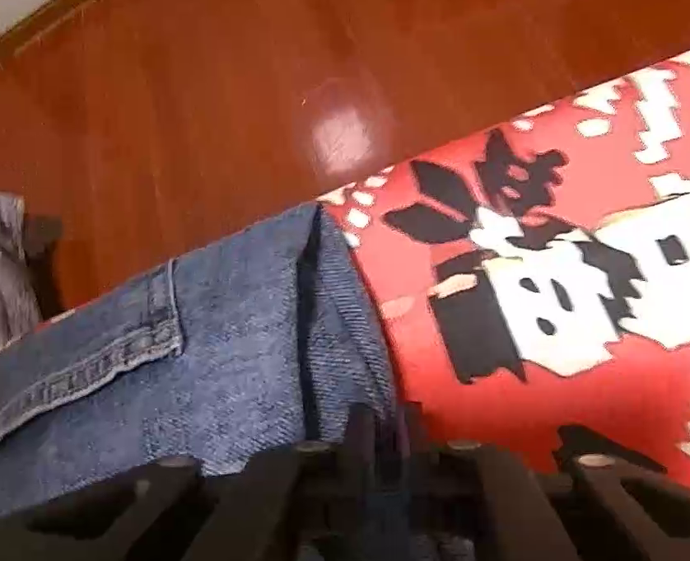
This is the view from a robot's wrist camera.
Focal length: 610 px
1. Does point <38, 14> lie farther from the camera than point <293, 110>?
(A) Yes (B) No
A
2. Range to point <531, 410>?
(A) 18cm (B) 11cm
A
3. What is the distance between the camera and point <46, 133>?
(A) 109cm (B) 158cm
A
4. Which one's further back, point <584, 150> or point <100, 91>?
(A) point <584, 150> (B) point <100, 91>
B
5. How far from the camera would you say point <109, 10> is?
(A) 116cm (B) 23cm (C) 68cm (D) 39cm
A
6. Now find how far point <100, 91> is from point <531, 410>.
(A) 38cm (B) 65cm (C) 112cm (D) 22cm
C
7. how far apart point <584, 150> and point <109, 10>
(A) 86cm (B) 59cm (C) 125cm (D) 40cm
C
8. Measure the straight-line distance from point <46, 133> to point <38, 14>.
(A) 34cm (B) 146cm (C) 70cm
A
